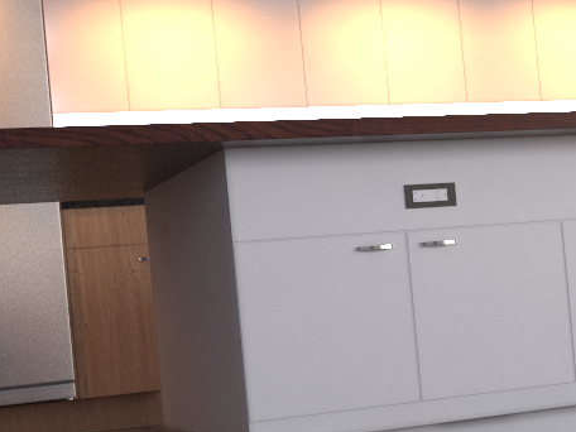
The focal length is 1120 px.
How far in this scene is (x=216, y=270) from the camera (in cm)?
313

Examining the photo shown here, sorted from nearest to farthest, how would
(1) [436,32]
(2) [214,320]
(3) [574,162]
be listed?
(2) [214,320] → (3) [574,162] → (1) [436,32]

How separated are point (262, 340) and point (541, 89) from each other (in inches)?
159

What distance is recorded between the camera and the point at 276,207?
9.99 ft

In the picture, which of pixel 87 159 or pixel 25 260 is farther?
pixel 25 260

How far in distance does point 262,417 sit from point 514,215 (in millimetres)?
974

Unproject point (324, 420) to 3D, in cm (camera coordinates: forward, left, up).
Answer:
(303, -10, -56)

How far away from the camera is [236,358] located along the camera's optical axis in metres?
3.01

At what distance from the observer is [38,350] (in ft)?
15.7

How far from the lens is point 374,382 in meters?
3.09

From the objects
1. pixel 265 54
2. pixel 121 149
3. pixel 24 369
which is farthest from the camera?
pixel 265 54

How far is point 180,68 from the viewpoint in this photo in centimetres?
580

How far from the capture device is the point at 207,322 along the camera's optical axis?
324 centimetres

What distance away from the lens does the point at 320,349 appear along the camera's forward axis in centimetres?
304

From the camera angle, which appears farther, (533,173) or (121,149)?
(533,173)

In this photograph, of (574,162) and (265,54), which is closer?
(574,162)

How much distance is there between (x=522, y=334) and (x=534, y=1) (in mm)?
3775

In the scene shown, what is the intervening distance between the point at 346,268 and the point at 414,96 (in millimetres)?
3323

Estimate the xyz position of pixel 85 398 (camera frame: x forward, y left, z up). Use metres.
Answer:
(4.94, 0.91, -0.82)

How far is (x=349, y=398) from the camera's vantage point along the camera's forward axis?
10.0ft

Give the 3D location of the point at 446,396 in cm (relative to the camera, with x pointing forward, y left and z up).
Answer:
(317, -45, -51)

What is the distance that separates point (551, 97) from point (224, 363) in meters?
4.03

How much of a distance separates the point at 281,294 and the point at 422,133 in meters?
0.59
